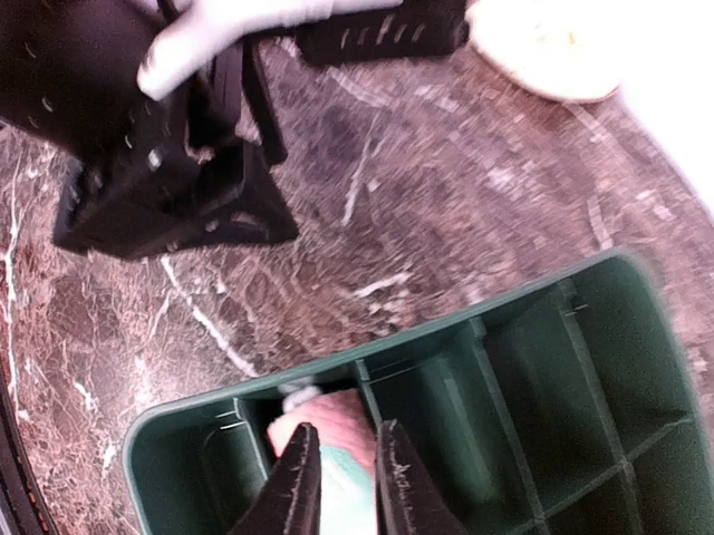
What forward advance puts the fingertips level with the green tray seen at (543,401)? About 10.6 cm.
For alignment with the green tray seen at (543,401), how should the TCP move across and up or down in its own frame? 13.6 cm right, 9.7 cm down.
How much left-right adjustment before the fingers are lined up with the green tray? 13.6 cm right.
